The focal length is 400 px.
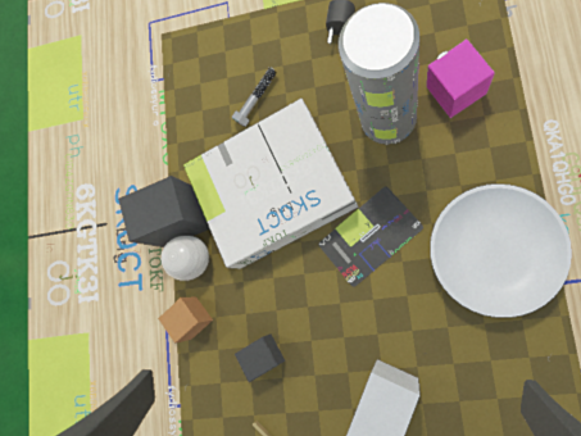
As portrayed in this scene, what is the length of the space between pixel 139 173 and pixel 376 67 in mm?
299

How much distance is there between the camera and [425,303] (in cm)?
34.8

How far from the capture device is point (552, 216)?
31.2 cm

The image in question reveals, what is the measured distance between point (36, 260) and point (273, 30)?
36.1cm

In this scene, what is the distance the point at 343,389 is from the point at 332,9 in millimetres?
360

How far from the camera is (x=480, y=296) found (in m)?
0.327

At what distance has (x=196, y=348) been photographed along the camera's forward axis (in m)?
0.405

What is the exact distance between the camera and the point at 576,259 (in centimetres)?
31.8

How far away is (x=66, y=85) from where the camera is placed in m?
0.506

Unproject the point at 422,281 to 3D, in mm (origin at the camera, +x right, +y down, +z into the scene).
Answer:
(120, 57, 352)

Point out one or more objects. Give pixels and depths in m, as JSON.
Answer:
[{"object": "ball", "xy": [185, 258], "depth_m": 0.379}, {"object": "card", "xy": [370, 236], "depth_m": 0.372}, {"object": "bowl", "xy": [500, 250], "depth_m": 0.333}, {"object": "box", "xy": [268, 186], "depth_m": 0.376}, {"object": "block", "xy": [376, 431], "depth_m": 0.292}, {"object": "can", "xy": [382, 69], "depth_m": 0.255}]

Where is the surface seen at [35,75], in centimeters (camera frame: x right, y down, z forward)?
(-30.0, -17.0, 52.1)

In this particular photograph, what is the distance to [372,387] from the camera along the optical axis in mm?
298

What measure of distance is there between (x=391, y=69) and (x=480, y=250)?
180mm

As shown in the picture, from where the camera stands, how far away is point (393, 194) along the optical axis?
37.2 cm
